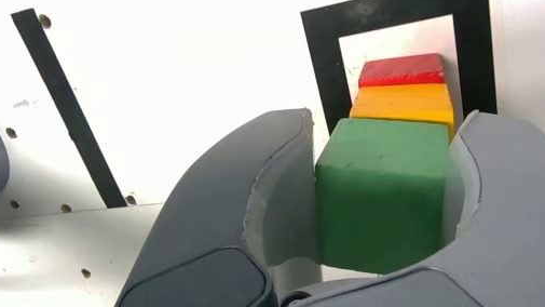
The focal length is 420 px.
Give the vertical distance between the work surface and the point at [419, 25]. 0.0 centimetres
